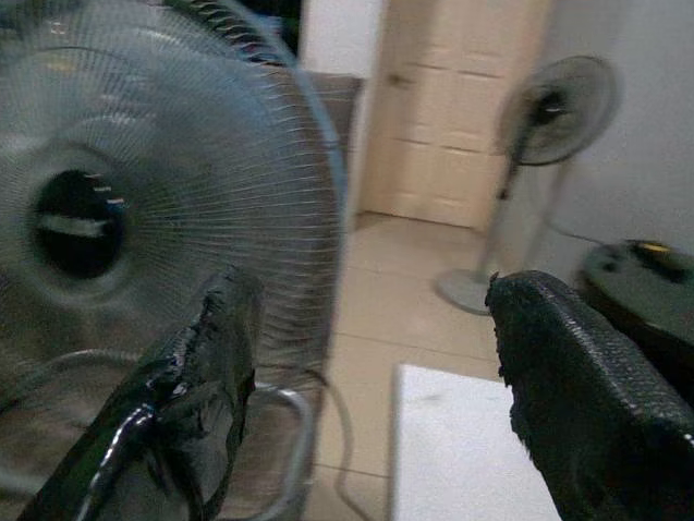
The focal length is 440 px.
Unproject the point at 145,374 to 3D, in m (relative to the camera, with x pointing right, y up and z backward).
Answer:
(-0.028, -0.016, -0.061)

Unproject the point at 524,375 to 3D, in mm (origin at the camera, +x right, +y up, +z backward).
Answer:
(33, -21, -82)

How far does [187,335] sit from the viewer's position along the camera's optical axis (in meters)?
0.068

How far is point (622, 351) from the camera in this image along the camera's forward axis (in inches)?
2.55

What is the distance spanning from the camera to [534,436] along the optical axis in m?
0.078

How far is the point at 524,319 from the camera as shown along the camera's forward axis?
82mm

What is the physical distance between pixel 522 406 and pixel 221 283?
6.1cm

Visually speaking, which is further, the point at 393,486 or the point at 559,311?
the point at 393,486

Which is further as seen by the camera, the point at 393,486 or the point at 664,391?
the point at 393,486

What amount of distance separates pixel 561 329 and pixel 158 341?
0.064 metres

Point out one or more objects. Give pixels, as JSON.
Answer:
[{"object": "beige door", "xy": [457, 109]}, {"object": "standing fan", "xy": [550, 109]}]

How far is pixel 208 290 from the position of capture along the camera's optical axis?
8.1 centimetres

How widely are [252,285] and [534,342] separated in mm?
54

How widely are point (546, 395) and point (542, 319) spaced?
0.013 meters

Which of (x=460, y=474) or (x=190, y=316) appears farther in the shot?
(x=460, y=474)

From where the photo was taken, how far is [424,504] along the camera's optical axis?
25.0 centimetres

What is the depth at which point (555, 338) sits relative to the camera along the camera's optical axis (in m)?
0.073

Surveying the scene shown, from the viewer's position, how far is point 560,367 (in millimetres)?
71
